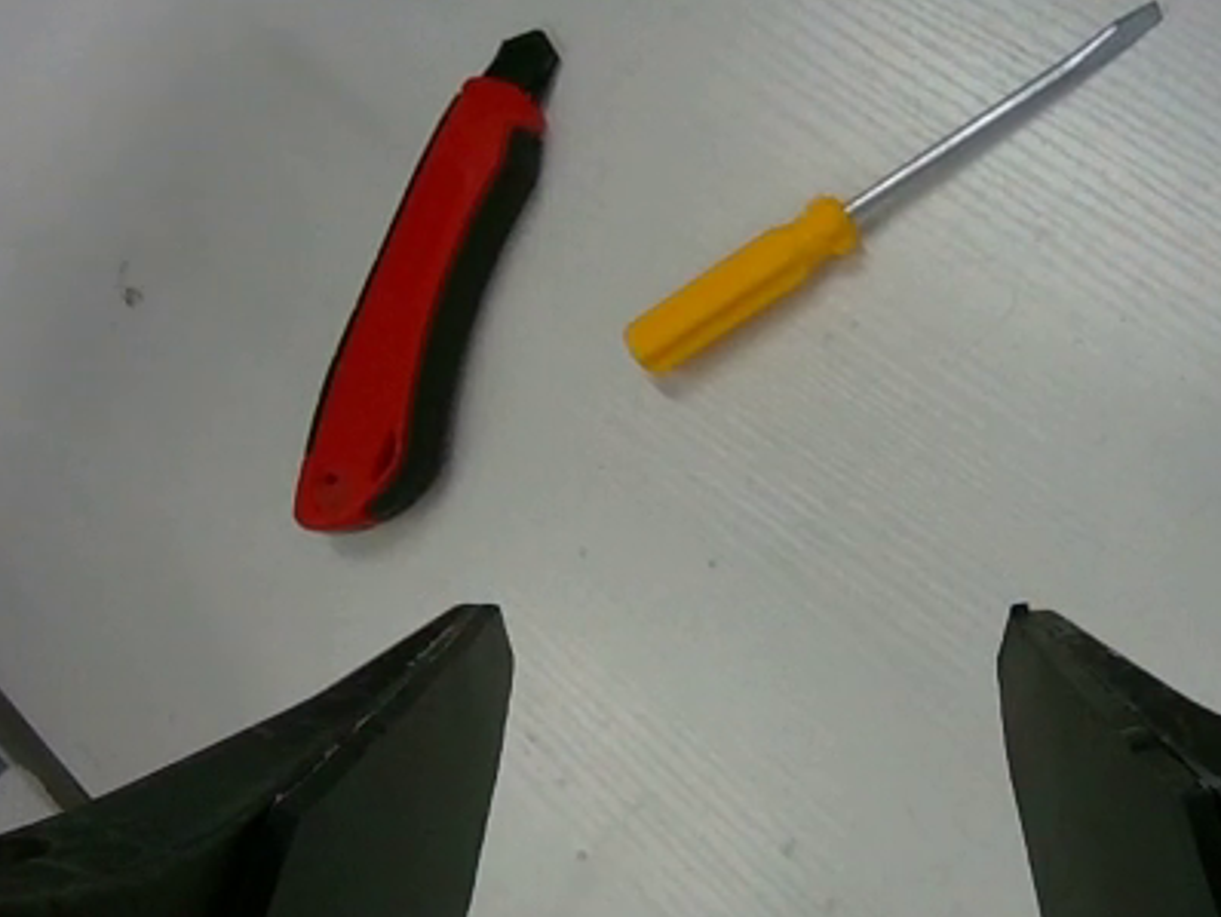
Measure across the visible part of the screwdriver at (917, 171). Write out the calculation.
True size: about 15.8 cm
Opposite edges: (636, 354), (1161, 14)
Apparent size = sqrt((1161 - 636)^2 + (354 - 14)^2) = 625 px
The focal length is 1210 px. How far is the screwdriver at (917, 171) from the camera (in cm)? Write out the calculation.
Depth = focal length * true size / apparent size = 1210 * 15.8 / 625 = 30.6 cm
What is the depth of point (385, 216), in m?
0.376
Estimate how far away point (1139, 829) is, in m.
0.093
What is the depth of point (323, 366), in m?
0.378
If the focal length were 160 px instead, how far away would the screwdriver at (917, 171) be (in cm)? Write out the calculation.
Depth = focal length * true size / apparent size = 160 * 15.8 / 625 = 4.0 cm
